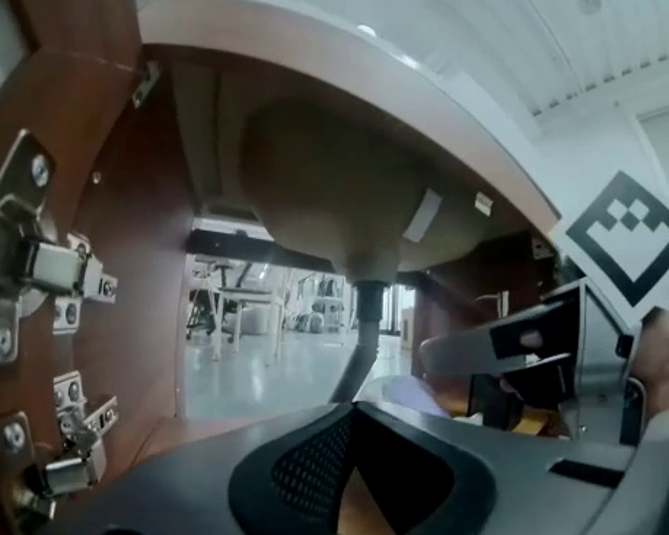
### In this image, which is closer: the point at x=174, y=365 or the point at x=389, y=210?
The point at x=389, y=210.

### Can you tell how far the point at x=341, y=165 is from the camera? Roughly is fine.
~21 cm.

### What's the distance to the point at x=145, y=303 from the camera position? Roughly is fine.
~20 cm.

### Straight-line distance, the point at x=145, y=333 to the point at x=341, y=165? Roughly is fine.
~27 cm.

